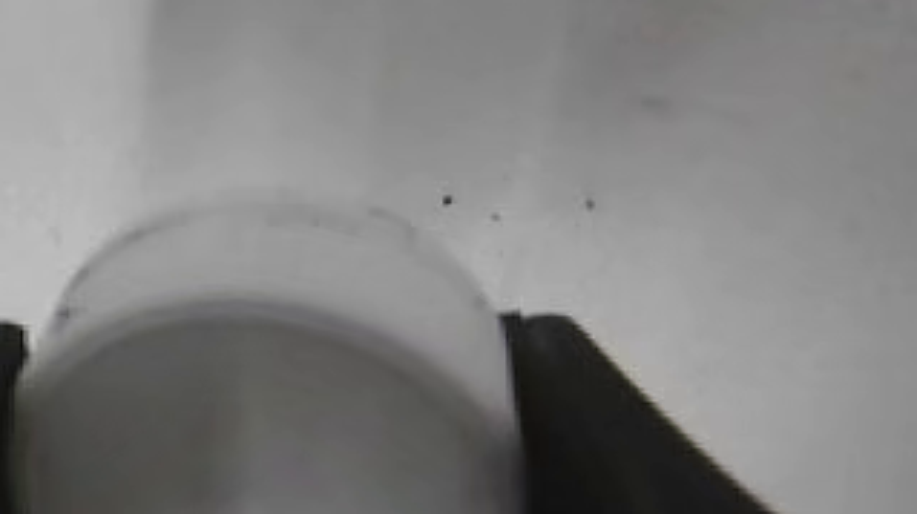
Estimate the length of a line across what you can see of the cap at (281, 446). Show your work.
Physical size ≈ 3.7 cm
Opposite edges: (12, 446), (518, 446)
Size in the image = 518 - 12 = 506 px
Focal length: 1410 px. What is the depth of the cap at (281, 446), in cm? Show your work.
Depth = focal length * physical size / size in the image = 1410 * 3.7 / 506 = 10.3 cm
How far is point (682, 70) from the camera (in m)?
0.141
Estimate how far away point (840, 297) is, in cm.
14.4
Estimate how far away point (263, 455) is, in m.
0.103
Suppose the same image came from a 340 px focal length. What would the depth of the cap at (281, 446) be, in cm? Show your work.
Depth = focal length * physical size / size in the image = 340 * 3.7 / 506 = 2.5 cm
